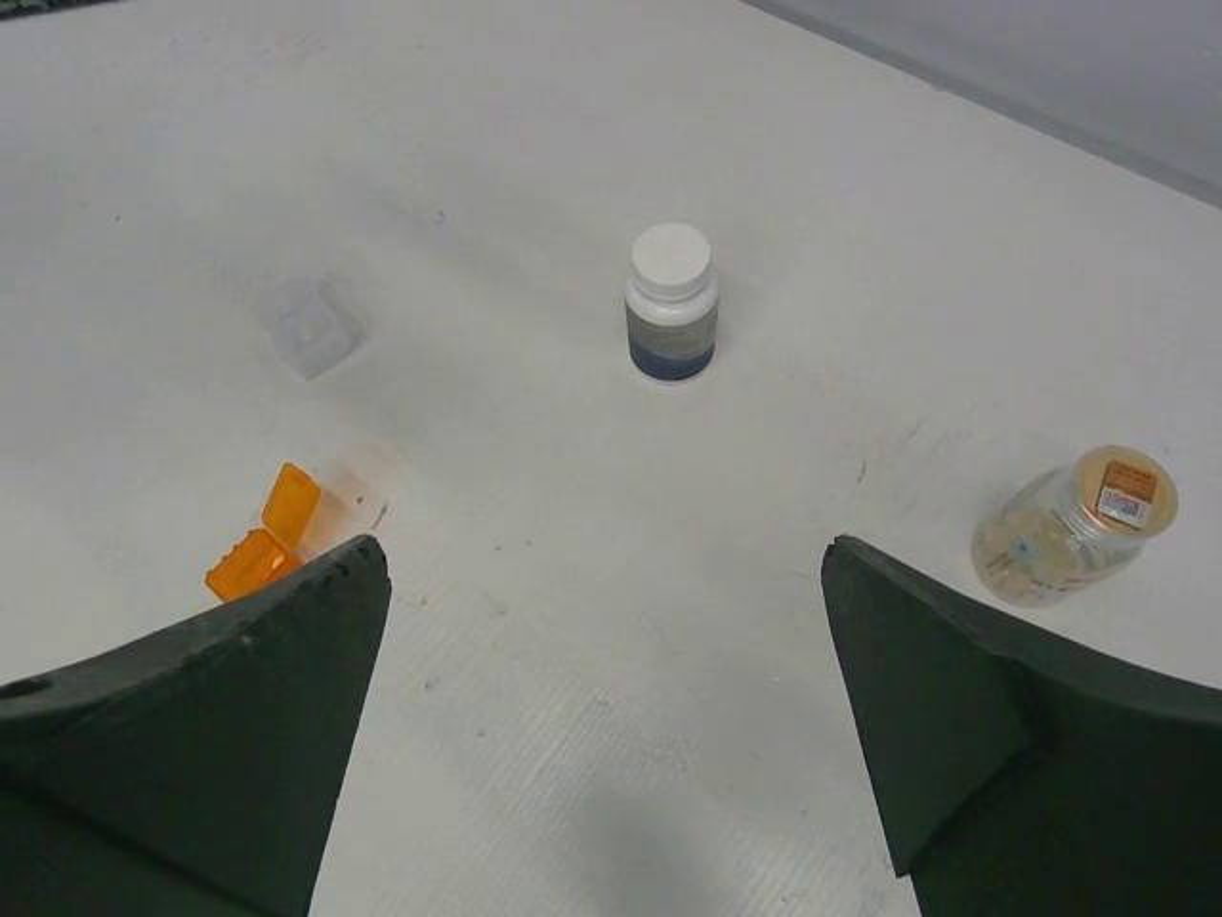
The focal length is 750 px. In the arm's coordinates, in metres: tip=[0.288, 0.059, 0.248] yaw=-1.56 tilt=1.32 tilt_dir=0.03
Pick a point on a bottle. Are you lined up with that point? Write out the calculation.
Bottle: pixel (1079, 524)
Spot straight below the gripper: (645, 705)
Gap right in the picture ≈ 0.178 m
Gap up in the picture ≈ 0.057 m
Picture right, in the arm's axes = (cos(yaw), sin(yaw)) = (cos(-1.56), sin(-1.56)) = (0.011, -1.000)
Picture up, in the arm's axes = (-sin(yaw), cos(yaw)) = (1.000, 0.011)
Move = gap right * picture right + gap up * picture up = 0.178 * (0.011, -1.000) + 0.057 * (1.000, 0.011) = (0.059, -0.177) m
Goal = tip + move = (0.288, 0.059) + (0.059, -0.177) = (0.347, -0.118) m
Distance to move = sqrt(0.059^2 + (-0.177)^2) = 0.187 m
Lined up (within 0.02 m)? 0.187 >= 0.02, so no
